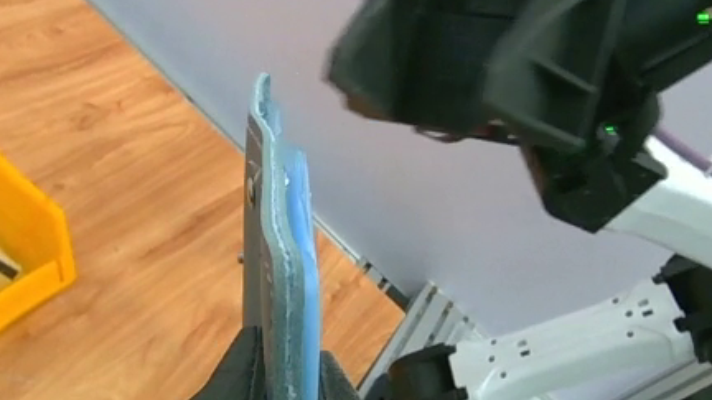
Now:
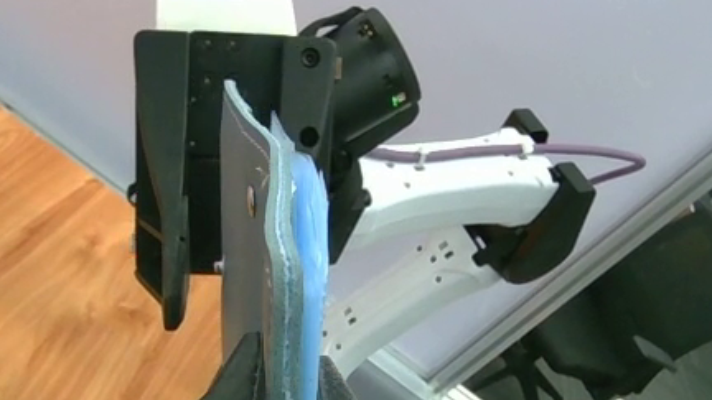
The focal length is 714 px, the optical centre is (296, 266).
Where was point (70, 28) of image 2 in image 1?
[257, 29]
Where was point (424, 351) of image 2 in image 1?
[572, 397]
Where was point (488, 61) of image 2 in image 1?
[692, 95]
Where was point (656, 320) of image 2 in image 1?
out of view
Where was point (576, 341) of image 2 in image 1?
out of view
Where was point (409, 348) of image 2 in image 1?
[557, 390]
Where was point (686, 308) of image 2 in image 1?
out of view
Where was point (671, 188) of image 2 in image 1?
out of view
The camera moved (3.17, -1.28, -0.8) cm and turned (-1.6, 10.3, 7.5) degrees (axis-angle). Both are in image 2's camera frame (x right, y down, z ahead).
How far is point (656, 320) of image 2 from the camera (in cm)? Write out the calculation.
Same point in image 1: out of view, so can't triangulate
Depth by eye ≈ 242.5 cm
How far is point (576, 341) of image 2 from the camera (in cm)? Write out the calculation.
Same point in image 1: out of view, so can't triangulate
Depth by eye ≈ 244.2 cm
